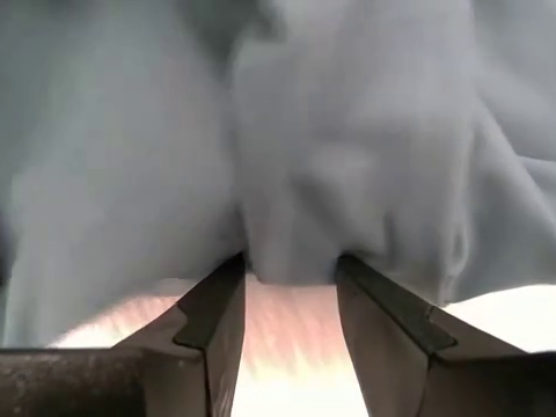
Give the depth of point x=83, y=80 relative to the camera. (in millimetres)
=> About 100 millimetres.
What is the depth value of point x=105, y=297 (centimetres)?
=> About 10 centimetres.
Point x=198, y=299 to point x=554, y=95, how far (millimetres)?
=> About 120 millimetres.
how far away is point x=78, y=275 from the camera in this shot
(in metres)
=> About 0.10 metres.
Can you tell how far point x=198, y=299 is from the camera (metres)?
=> About 0.07 metres.
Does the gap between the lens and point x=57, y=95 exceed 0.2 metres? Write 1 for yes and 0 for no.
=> 0
